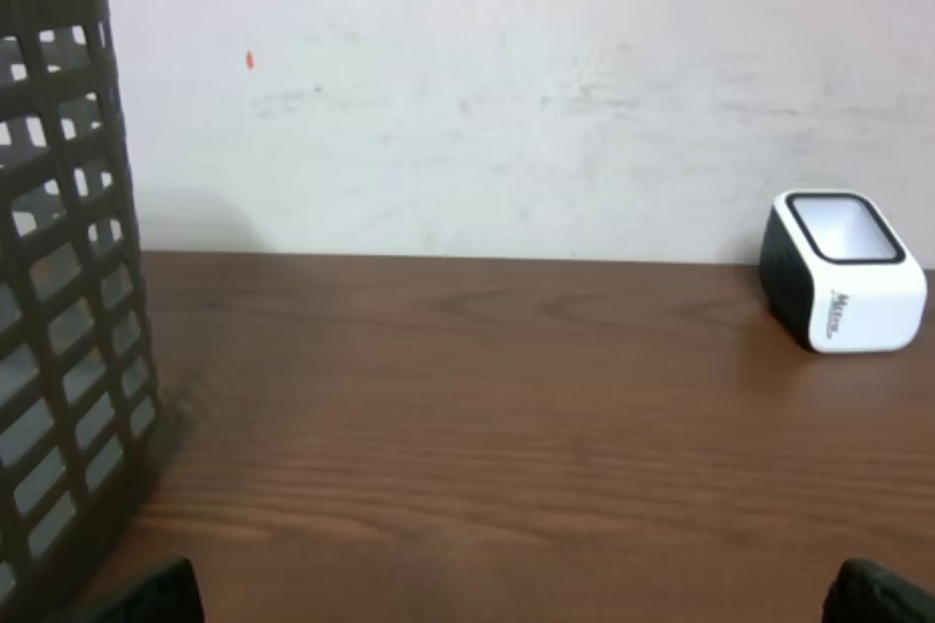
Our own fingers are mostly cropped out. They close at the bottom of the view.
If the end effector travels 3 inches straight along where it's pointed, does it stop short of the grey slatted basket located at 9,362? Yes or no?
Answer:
yes
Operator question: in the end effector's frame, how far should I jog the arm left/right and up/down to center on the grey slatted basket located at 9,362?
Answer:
The alignment correction needed for the grey slatted basket located at 9,362 in gripper coordinates is 16.8 centimetres left and 2.3 centimetres down.
